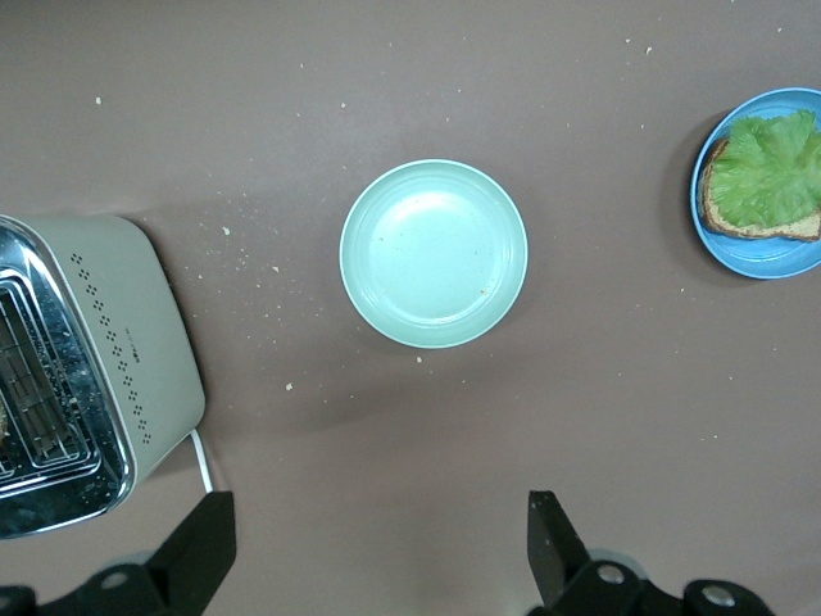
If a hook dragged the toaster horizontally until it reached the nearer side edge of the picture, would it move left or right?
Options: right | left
left
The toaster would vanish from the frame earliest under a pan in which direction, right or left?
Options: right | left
right
